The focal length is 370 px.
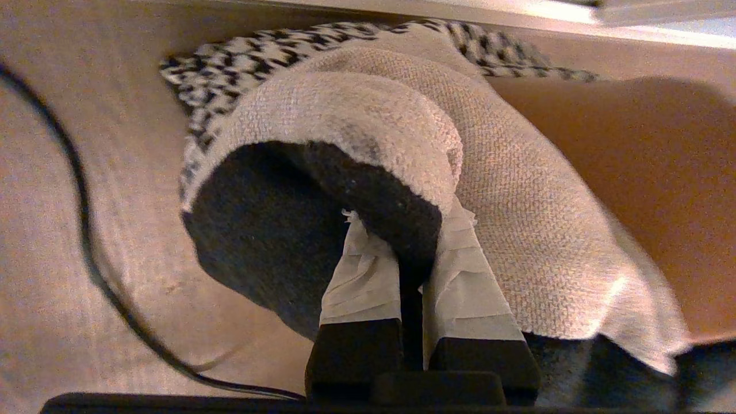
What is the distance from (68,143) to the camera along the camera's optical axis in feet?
1.137

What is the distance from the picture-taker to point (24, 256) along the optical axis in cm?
34.6

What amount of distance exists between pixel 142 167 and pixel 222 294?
176 millimetres

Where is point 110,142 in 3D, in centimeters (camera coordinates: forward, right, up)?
(36.5, -25.3, 6.8)

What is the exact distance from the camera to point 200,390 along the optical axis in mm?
464

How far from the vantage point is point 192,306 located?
446mm

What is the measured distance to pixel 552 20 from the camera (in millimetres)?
525

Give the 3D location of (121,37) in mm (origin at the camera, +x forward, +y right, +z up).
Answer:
(352, -234, 165)

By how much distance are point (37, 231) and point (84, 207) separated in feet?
0.138

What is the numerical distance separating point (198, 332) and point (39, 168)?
24.0cm

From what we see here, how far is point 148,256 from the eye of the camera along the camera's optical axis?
407 mm

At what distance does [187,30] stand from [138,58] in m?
0.056

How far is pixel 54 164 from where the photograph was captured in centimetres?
34.4

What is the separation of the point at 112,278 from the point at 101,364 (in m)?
0.099

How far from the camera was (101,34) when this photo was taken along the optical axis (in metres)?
0.343

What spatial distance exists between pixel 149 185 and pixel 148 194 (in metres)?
0.010

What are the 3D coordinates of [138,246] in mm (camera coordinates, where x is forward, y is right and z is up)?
(399, -246, -37)

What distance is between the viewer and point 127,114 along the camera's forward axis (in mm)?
368

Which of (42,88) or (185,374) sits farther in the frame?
(185,374)
